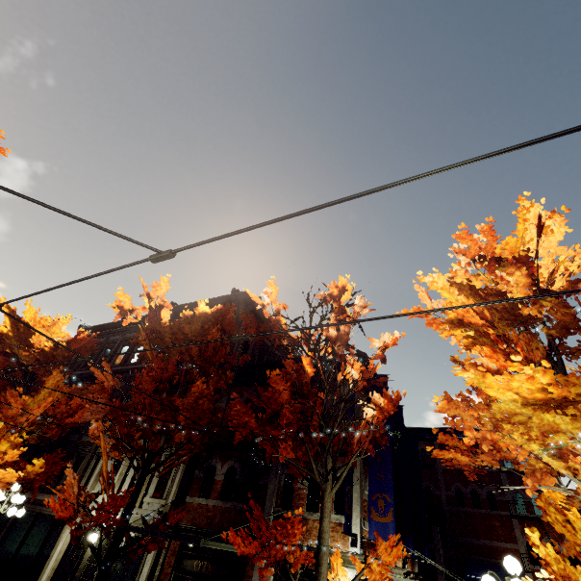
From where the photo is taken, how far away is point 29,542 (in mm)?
14313

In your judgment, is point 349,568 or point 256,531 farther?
point 349,568

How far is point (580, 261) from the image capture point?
6190mm

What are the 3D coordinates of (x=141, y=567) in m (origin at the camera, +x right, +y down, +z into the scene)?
(-5.13, 9.57, 10.89)

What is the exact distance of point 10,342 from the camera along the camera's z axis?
13622mm

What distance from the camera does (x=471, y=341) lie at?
280 inches

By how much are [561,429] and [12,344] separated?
18521 mm

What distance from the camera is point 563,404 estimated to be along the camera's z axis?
4.55m

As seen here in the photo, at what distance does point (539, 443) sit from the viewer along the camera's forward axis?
510 cm

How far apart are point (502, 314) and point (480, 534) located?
73.2 ft

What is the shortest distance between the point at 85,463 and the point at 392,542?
608 inches

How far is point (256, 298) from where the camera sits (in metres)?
9.62

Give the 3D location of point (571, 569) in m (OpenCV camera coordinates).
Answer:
(4.31, 4.28, 4.67)

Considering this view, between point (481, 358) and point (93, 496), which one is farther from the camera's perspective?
point (93, 496)

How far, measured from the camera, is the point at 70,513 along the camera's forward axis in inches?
302

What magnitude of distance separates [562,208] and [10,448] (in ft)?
62.5

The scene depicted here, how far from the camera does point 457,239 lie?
6743 millimetres

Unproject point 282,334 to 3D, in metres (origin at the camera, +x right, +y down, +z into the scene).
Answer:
(-0.24, 1.35, 9.50)

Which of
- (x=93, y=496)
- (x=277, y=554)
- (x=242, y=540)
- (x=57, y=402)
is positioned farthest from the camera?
(x=57, y=402)

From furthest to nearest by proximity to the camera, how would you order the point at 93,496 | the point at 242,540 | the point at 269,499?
the point at 269,499 > the point at 93,496 > the point at 242,540

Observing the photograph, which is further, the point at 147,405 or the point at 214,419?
the point at 214,419

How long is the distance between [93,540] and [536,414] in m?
15.6

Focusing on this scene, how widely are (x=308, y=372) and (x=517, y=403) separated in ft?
15.3
